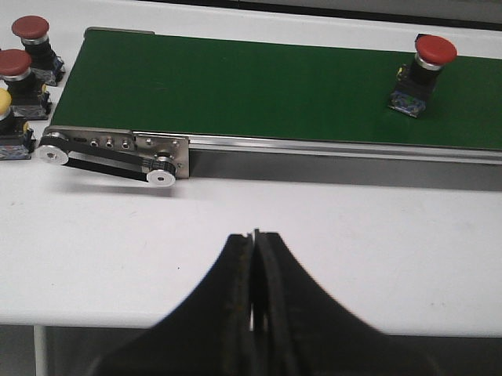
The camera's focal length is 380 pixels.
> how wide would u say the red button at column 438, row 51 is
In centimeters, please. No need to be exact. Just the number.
4
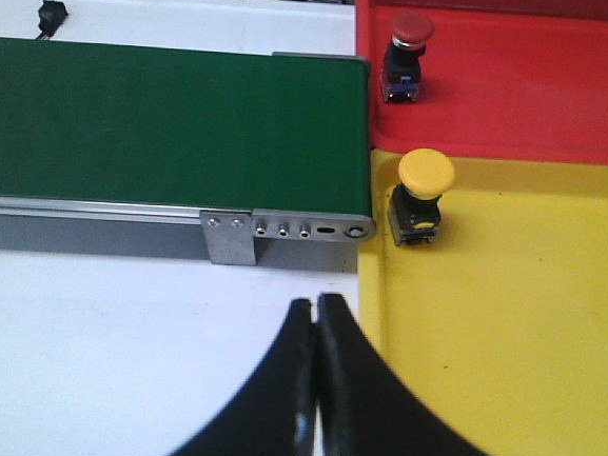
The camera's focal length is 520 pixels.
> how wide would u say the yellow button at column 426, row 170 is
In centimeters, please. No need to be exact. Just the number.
4
